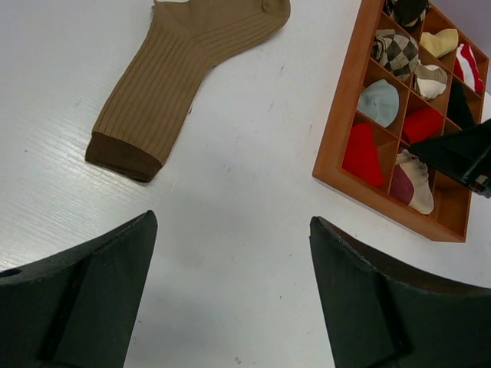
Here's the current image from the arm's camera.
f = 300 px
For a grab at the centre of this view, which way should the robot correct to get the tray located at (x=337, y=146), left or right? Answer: Right.
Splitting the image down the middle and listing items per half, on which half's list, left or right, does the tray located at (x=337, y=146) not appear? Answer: Left.
